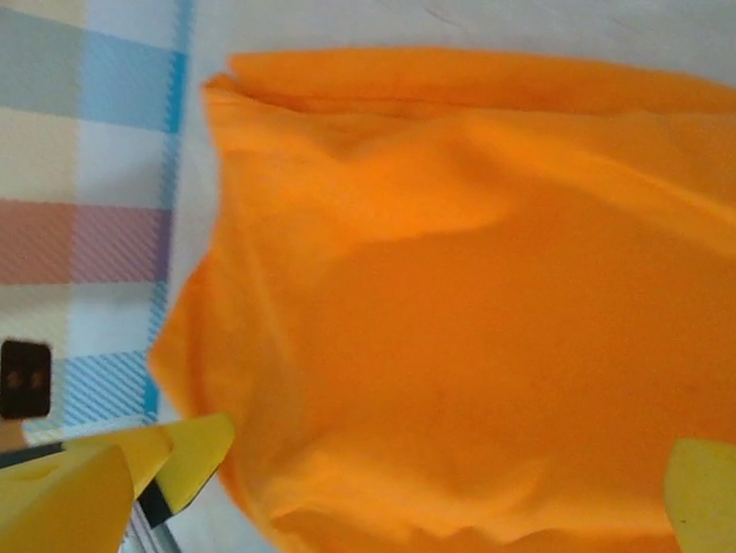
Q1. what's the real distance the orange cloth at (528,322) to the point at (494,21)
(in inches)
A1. 5.2 in

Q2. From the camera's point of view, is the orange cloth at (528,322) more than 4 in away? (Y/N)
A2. Y

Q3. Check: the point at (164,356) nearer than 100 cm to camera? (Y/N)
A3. Y

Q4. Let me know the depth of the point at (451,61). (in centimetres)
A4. 24.1 cm

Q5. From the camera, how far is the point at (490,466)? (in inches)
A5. 8.0 in

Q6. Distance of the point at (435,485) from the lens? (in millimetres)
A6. 217 mm

